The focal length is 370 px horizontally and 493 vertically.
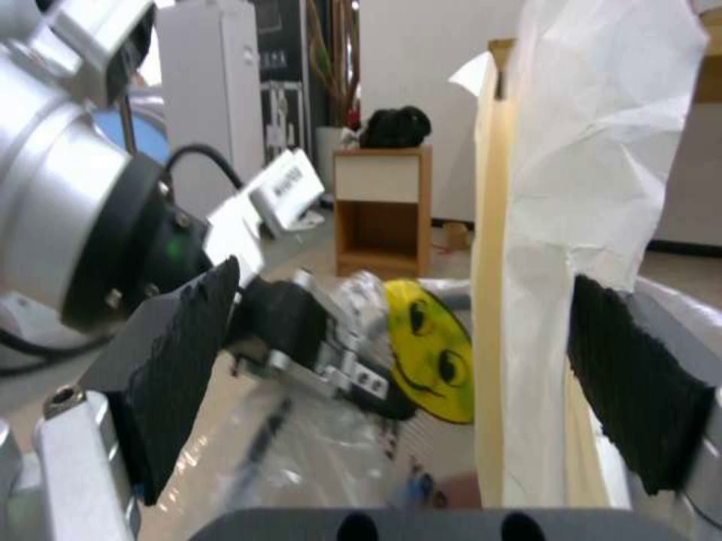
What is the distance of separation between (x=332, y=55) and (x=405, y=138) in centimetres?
123.0

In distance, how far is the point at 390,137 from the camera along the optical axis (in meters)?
1.596

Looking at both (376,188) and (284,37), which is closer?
(376,188)

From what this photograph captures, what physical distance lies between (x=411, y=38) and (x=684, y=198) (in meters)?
1.541

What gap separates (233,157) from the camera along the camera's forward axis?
5.927 ft

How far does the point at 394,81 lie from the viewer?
7.253ft

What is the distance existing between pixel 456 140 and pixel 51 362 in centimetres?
195.8

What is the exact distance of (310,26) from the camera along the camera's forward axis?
2510 mm

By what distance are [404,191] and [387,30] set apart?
1057mm

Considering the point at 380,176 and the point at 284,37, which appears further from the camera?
the point at 284,37

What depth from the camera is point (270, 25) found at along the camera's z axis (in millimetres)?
2542

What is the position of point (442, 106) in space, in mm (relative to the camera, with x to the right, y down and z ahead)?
(470, -718, 2120)

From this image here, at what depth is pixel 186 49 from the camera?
1810mm

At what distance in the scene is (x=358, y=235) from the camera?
1.790 metres

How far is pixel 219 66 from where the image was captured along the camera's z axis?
69.12 inches

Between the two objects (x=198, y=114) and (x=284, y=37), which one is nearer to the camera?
(x=198, y=114)

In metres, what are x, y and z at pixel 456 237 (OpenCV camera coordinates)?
(0.512, -0.135, 1.984)

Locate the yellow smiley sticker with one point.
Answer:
(432,350)
